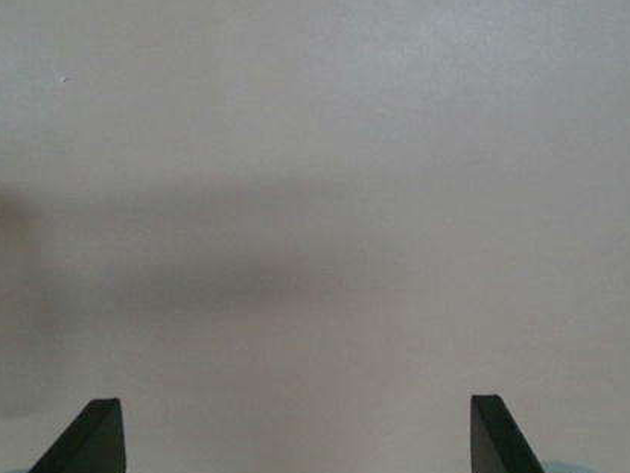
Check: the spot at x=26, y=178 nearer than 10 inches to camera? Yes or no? No.
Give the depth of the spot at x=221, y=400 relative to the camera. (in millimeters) 645 millimeters.
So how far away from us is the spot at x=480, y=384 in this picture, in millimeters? 623 millimeters.
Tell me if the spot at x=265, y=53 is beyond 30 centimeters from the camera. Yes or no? Yes.
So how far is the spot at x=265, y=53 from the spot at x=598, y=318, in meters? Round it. 0.43 meters.
